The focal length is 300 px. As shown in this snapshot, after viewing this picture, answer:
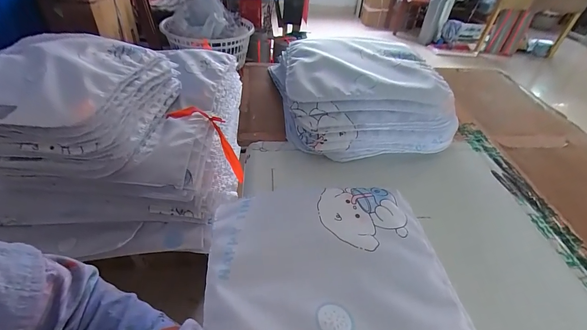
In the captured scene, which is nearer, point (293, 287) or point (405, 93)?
point (293, 287)

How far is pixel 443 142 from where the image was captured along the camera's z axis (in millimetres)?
596

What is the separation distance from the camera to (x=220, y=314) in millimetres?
367

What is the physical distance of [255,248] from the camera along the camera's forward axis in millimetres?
424

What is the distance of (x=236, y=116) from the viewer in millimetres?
1190

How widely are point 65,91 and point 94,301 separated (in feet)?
1.44

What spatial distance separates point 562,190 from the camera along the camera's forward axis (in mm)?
573

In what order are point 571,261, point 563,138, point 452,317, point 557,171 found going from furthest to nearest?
point 563,138 → point 557,171 → point 571,261 → point 452,317

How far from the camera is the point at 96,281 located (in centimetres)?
34.0

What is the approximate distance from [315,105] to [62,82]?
49.7 centimetres

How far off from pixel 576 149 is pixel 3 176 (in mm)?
1255

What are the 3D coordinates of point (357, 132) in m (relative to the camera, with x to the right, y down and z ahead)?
(0.121, -0.062, 0.557)

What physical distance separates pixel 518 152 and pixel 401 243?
0.43m

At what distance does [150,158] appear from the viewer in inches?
27.22

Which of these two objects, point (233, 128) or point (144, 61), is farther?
point (233, 128)

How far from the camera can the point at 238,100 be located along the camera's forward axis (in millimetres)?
1156

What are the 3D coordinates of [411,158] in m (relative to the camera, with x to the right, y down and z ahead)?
(0.242, -0.014, 0.606)

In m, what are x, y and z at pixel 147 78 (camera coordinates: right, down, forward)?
(-0.361, -0.214, 0.727)

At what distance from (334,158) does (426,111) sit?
0.19 meters

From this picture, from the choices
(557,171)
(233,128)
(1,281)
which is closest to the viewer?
(1,281)

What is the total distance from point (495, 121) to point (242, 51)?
4.169 feet

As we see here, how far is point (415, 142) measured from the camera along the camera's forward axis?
1.910 feet
